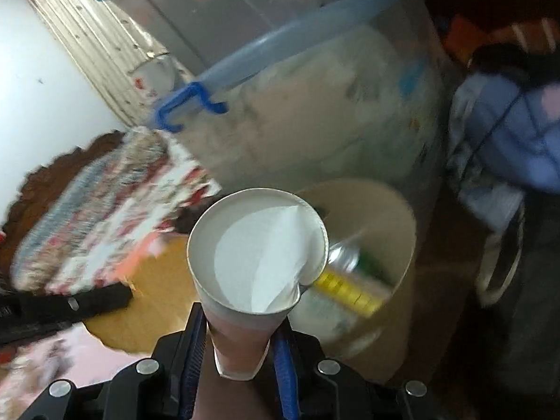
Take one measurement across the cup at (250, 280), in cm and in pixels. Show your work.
Real size ≈ 4.2 cm
Edges: (188, 240), (292, 307)
Apparent size = √((292 - 188)² + (307 - 240)²) = 124 px
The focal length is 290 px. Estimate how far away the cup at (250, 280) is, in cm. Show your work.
Distance from the camera = focal length · real size / apparent size = 290 · 4.2 / 124 = 9.8 cm
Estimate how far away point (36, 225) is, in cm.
195.1
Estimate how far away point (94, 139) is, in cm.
225.5
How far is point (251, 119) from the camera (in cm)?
34.5
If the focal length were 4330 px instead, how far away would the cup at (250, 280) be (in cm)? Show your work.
Distance from the camera = focal length · real size / apparent size = 4330 · 4.2 / 124 = 146.7 cm
